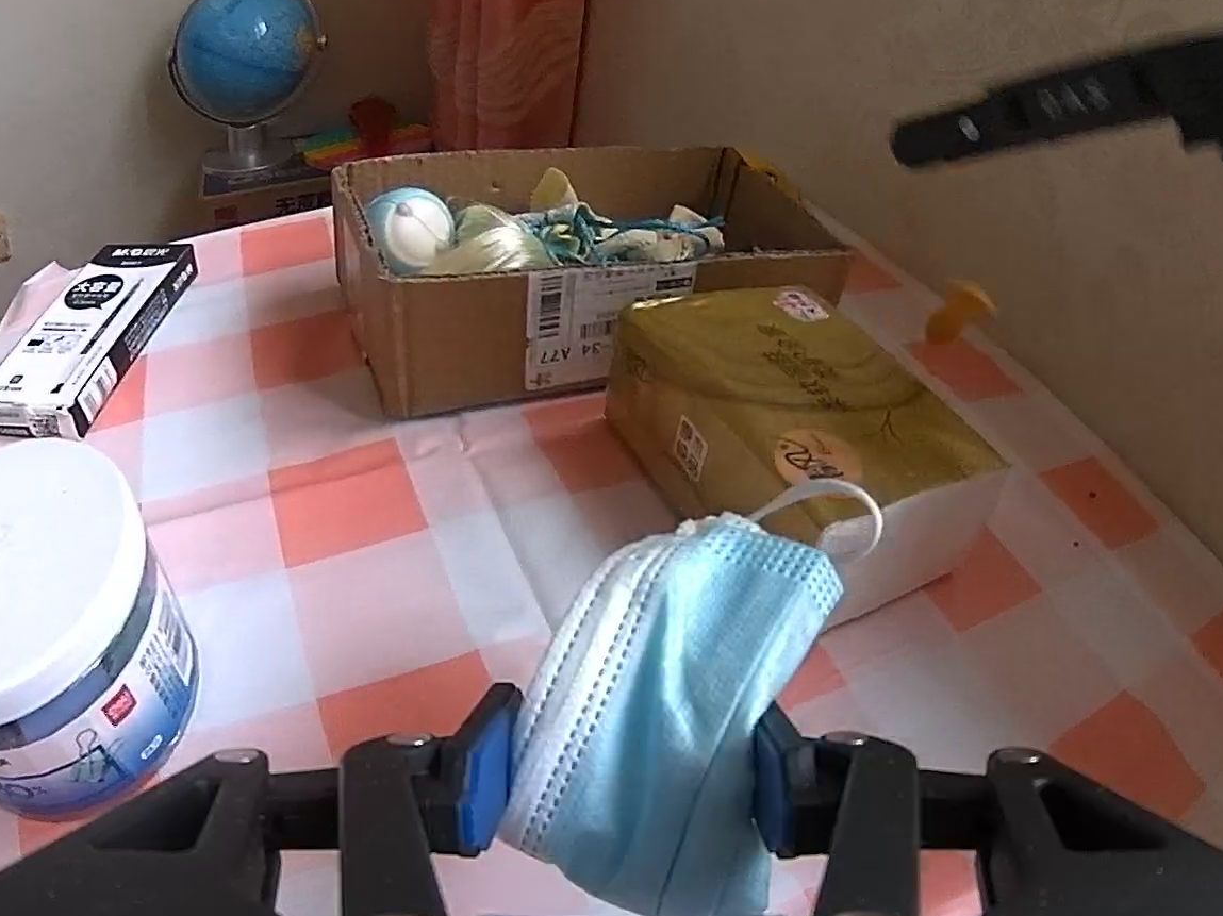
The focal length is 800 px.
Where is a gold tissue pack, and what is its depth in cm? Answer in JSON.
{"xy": [800, 407], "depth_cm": 26.4}
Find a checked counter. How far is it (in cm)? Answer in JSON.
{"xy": [385, 535], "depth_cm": 28.1}
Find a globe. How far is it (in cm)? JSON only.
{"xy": [247, 46], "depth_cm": 79.2}
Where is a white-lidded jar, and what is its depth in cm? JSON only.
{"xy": [23, 620], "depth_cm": 15.6}
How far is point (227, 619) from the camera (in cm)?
24.6
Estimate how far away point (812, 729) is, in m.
0.245
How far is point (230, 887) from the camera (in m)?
0.061
